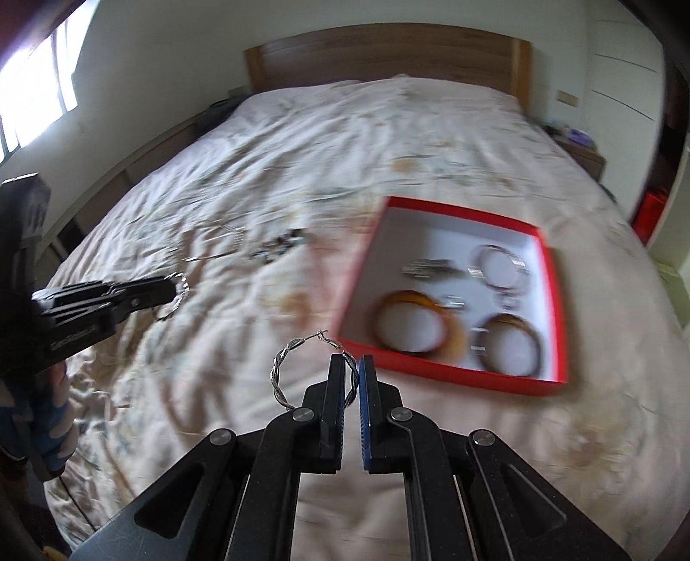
closer to camera (point <401, 143> vs point <522, 271>):
Point <522, 271>
point <360, 304>–point <227, 360> distance:
15.0 cm
point <294, 283> camera depth:
29.6 cm
depth to point <360, 304>:
26.2 cm
depth to point <357, 298>:
26.5 cm
depth reading for point <323, 330>:
26.3 cm
